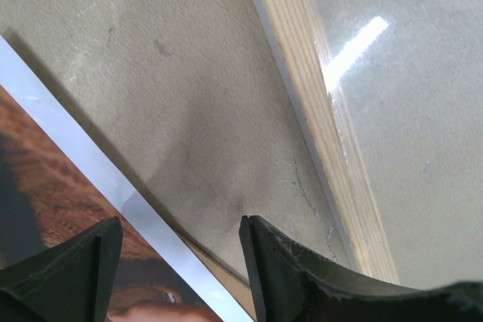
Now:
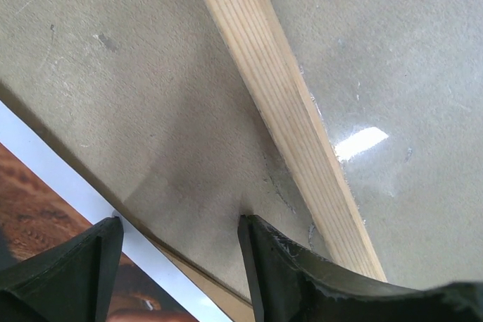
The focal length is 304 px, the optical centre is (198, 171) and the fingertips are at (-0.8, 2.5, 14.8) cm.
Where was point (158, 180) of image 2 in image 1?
[193, 178]
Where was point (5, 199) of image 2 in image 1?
[45, 190]
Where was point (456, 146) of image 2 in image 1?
[470, 163]
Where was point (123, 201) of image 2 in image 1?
[157, 196]
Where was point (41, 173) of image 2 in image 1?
[82, 167]
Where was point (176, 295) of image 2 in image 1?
[198, 289]
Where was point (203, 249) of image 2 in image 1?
[228, 246]
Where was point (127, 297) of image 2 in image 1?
[150, 289]
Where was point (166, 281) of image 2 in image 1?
[190, 275]
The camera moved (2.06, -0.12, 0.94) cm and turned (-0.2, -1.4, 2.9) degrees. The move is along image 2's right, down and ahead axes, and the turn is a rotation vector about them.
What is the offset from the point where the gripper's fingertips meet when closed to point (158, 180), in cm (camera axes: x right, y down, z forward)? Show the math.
In image 1: (193, 178)
Lens distortion: small
With the camera's turn undone = (193, 178) rotated by (0.2, 1.4, -2.9) degrees = (201, 177)
Parallax in x = 201 − 158 = 43 px
Pixels from centre = 201 − 198 = 3 px
Depth = (focal length × move right − pixels from centre × move ahead) ÷ parallax = (304 × 2.06 − 3 × 0.94) ÷ 43 = (626.24 − 2.82) ÷ 43 = 623.42 ÷ 43 = 14.5 cm
Right of the camera = (x − centre x) × depth ÷ focal length = (158 − 198) × 14.5 ÷ 304 = -1.9 cm
Down from the camera = (y − centre y) × depth ÷ focal length = (180 − 171) × 14.5 ÷ 304 = 0.4 cm
Offset = (right, down, depth) − fingertips = (-1.9, 0.4, 14.5) − (-0.8, 2.5, 14.8) = (-1.1, -2.1, -0.3) cm
Between the fingers? maybe
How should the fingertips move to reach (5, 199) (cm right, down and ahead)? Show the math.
In image 1: (45, 190)
Lens distortion: small
With the camera's turn undone = (45, 190) rotated by (0.2, 1.4, -2.9) degrees = (55, 196)
Parallax in x = 55 − 5 = 50 px
Pixels from centre = 55 − 198 = -143 px
Depth = (focal length × move right − pixels from centre × move ahead) ÷ parallax = (304 × 2.06 − (-143) × 0.94) ÷ 50 = (626.24 − (-134.42)) ÷ 50 = 760.66 ÷ 50 = 15.2 cm
Right of the camera ≈ -9.8 cm
Down from the camera ≈ 1.4 cm
Offset = (right, down, depth) − fingertips = (-9.8, 1.4, 15.2) − (-0.8, 2.5, 14.8) = (-9.0, -1.1, 0.4) cm
Between the fingers? no
